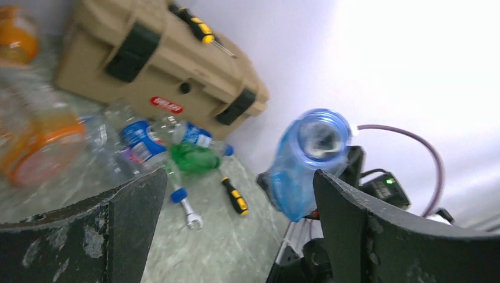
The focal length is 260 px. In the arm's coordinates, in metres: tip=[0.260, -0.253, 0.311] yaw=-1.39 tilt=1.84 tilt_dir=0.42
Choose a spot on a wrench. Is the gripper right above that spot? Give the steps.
Wrench: at (193, 218)
Going straight down, the gripper lands: below the image
Error right in the image ≈ 0.111 m
Error up in the image ≈ 0.235 m
Image right, in the arm's axes = (cos(yaw), sin(yaw)) = (cos(-1.39), sin(-1.39)) = (0.180, -0.984)
Image up, in the arm's axes = (-sin(yaw), cos(yaw)) = (0.984, 0.180)
Move = error right × image right + error up × image up = 0.111 × (0.180, -0.984) + 0.235 × (0.984, 0.180) = (0.251, -0.067) m
New position = tip + move = (0.260, -0.253) + (0.251, -0.067) = (0.511, -0.320) m
Length of the move = √(0.251² + (-0.067)²) = 0.260 m
Lined up (within 0.02 m)? 0.260 ≥ 0.02, so no
